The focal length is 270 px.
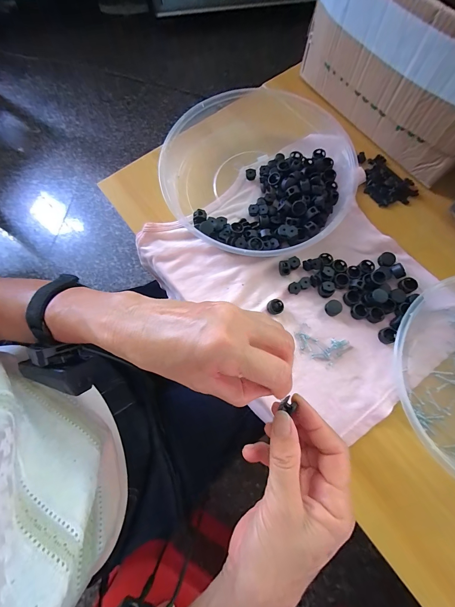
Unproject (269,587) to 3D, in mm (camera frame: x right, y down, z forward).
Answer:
(25, 170, 162)

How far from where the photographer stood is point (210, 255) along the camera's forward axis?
1.097 ft

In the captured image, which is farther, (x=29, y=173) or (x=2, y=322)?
(x=29, y=173)

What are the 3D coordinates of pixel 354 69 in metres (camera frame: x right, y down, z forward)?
(0.157, -0.289, 0.335)

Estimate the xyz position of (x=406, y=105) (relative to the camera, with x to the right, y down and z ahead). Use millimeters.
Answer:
(204, -225, 308)

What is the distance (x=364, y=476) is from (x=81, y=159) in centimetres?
126.4

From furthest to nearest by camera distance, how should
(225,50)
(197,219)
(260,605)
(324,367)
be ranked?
(225,50) > (197,219) > (324,367) > (260,605)

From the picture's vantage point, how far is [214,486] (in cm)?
35.8

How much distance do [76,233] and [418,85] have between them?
1001mm

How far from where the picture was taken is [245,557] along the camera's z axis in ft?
0.578

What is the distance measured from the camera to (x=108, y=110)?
3.543ft

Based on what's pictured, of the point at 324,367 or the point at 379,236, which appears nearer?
the point at 324,367

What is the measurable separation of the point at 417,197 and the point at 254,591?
43.2 centimetres

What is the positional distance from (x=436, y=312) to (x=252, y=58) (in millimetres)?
1495

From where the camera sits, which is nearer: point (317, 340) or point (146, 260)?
point (317, 340)

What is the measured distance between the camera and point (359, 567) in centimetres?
64.7

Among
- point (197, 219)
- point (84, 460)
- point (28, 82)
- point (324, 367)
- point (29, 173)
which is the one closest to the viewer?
point (84, 460)

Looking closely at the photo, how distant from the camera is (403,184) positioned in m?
0.353

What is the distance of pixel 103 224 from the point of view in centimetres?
96.4

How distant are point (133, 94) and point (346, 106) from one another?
1.146 metres

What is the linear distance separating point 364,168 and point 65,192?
103.9 centimetres

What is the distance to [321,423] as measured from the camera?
0.196 metres

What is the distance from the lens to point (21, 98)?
109.4 centimetres
